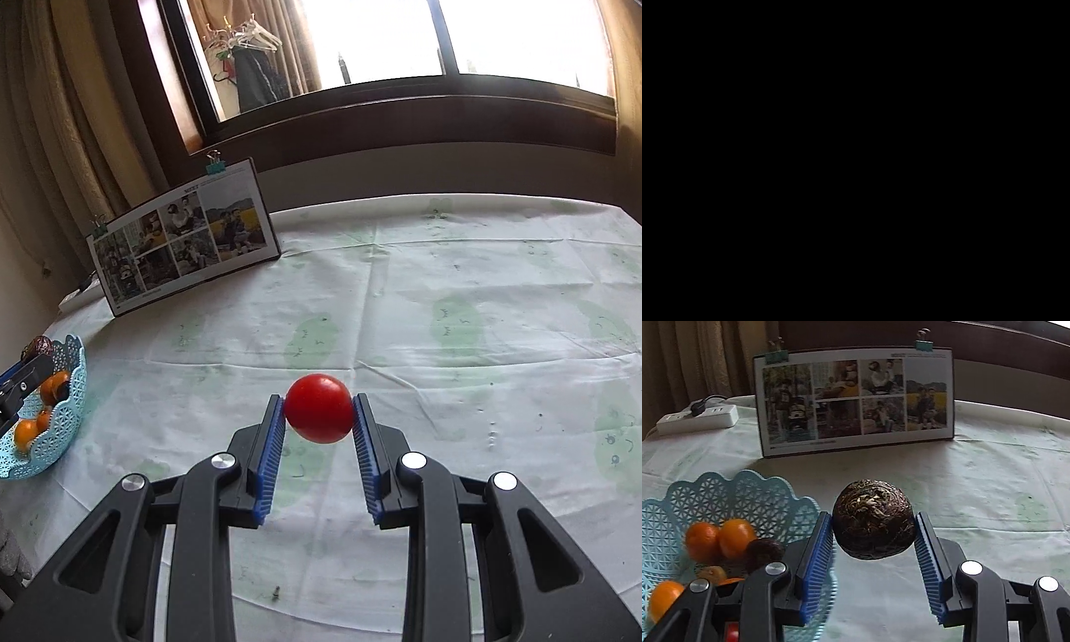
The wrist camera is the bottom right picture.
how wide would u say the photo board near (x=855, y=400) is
~14.0 centimetres
